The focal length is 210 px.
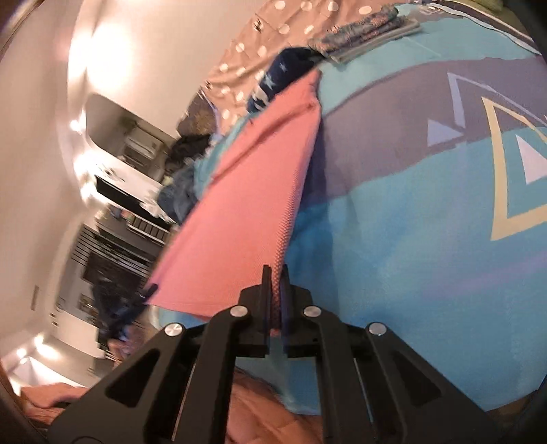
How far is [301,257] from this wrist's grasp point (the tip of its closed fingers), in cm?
7.1

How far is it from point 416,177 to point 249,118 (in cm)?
84.1

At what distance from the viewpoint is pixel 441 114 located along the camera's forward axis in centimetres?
13.2

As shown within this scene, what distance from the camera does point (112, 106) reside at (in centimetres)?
242.6

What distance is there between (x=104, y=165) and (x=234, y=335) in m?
3.772

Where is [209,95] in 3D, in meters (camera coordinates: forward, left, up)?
(1.319, 0.482, 0.897)

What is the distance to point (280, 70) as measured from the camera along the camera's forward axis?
19.38 inches

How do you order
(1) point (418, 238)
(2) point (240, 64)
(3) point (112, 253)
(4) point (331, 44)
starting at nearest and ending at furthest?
(1) point (418, 238), (4) point (331, 44), (2) point (240, 64), (3) point (112, 253)

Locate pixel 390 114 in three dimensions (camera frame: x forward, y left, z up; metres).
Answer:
(0.183, -0.127, 0.111)

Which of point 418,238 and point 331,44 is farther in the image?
point 331,44

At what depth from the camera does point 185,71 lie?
1.302 m

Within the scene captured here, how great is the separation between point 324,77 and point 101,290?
711 mm

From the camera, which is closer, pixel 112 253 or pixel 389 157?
pixel 389 157

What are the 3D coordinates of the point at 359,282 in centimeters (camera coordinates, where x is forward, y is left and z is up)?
(13.7, -6.1, -4.8)

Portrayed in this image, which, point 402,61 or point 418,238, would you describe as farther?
point 402,61

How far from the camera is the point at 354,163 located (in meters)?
0.198

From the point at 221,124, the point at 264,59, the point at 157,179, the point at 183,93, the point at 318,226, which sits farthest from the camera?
the point at 157,179

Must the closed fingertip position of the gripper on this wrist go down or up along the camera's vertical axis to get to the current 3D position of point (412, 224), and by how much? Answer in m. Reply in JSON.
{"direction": "up", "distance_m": 0.031}

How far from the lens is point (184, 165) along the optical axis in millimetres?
1427

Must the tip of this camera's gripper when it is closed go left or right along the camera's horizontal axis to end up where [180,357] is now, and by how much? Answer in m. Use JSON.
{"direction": "left", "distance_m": 0.033}

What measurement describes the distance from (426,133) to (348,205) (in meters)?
0.102

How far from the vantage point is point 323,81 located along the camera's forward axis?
359mm

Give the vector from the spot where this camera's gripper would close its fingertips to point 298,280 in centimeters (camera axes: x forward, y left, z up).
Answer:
(5.5, -2.1, -2.1)

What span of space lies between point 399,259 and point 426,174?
0.228ft

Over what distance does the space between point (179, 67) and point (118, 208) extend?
3.641 meters

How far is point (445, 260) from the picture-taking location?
0.309 ft

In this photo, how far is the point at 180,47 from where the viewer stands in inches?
44.08
